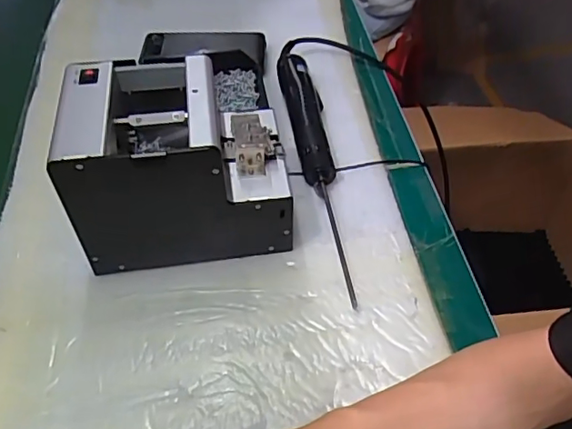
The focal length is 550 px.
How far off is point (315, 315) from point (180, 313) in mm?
116

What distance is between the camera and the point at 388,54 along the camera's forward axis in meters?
1.295

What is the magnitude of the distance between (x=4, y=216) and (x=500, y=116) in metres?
0.973

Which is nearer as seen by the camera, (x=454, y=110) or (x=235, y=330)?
(x=235, y=330)

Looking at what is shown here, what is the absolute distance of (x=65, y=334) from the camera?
466 mm

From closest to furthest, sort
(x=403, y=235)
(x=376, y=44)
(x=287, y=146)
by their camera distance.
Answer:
(x=403, y=235)
(x=287, y=146)
(x=376, y=44)

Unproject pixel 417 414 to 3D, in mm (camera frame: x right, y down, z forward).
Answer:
(89, 135, 363)

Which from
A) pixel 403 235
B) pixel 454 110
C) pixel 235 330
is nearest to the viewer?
pixel 235 330

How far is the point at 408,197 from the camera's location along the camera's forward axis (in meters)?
0.572

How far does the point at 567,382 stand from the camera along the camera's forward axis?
1.205ft

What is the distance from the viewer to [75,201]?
0.432 metres

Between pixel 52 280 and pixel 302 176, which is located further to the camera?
pixel 302 176

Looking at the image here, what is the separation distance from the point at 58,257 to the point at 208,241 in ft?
0.467

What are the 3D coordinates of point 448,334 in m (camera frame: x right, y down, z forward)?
(0.139, 0.102, 0.460)

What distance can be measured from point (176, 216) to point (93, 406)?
0.158 metres

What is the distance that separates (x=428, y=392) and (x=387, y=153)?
0.307 metres

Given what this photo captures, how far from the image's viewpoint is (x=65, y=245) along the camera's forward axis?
521 mm

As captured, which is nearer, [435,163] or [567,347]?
[567,347]

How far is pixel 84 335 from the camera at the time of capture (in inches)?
18.27

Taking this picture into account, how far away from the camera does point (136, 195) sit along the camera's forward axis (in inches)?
17.19

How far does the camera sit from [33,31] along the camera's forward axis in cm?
135.5

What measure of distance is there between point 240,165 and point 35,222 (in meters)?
0.216

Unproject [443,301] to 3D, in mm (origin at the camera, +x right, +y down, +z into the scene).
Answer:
(142, 78, 486)
